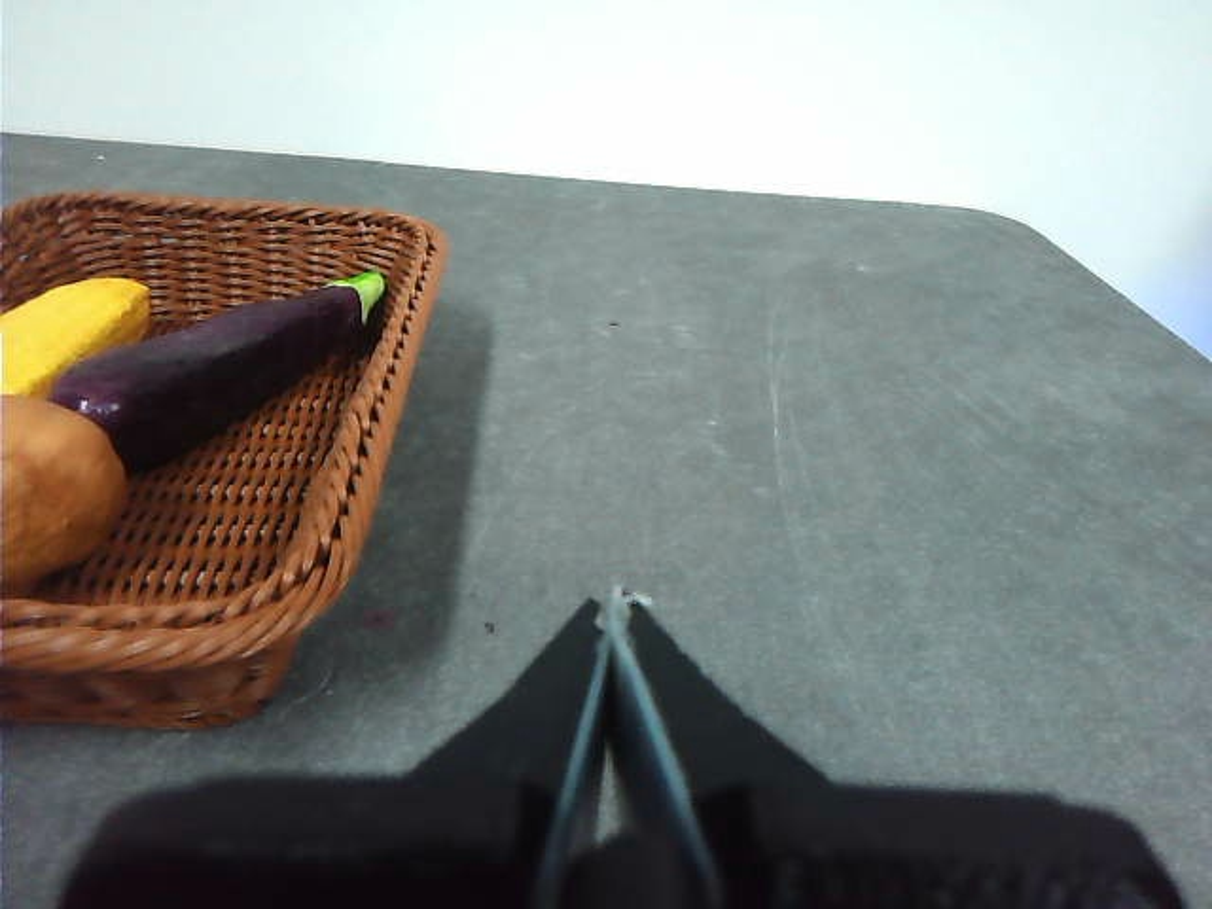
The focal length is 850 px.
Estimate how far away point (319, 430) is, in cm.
35.7
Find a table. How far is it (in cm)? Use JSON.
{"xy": [853, 476], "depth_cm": 38.0}
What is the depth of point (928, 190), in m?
0.730
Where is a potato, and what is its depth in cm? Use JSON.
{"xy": [55, 497], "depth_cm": 23.6}
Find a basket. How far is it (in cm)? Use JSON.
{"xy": [381, 406], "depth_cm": 28.9}
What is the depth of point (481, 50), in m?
0.646
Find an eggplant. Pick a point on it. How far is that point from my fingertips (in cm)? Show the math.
Where the fingertips would meet: at (620, 616), depth ≈ 13.4 cm
Eggplant: at (199, 372), depth ≈ 30.9 cm
Ahead = object depth − fingertip depth = 30.9 − 13.4 = 17.5 cm
Right of the fingertips ≈ -15.2 cm
Down from the fingertips ≈ -5.5 cm
Straight-line distance = √(ahead² + right² + down²) = √(17.5² + (-15.2)² + (-5.5)²) = 23.8 cm
